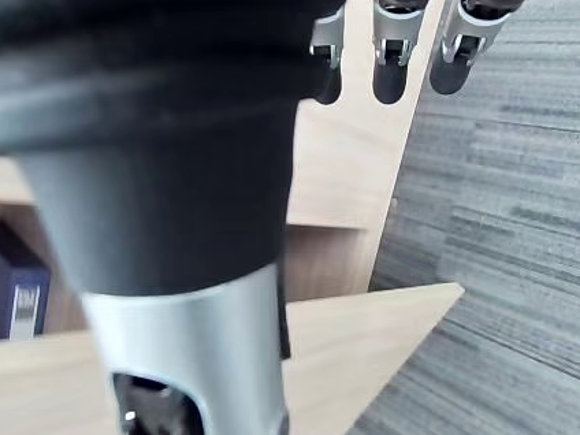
What's the camera's distance to the spot at (534, 111)?
That's 0.534 metres.

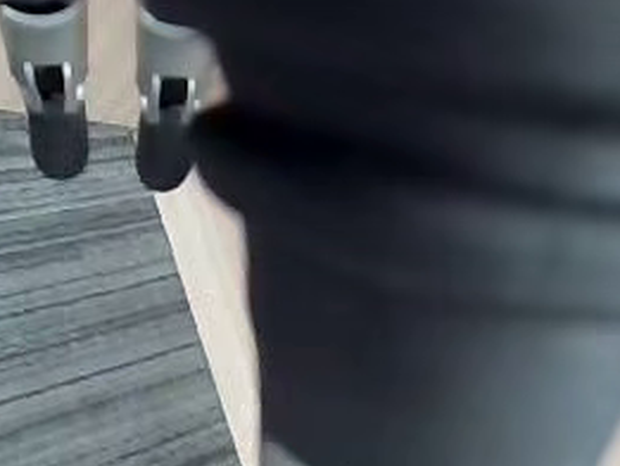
What's the camera's distance to the spot at (110, 231)?
That's 0.560 metres.

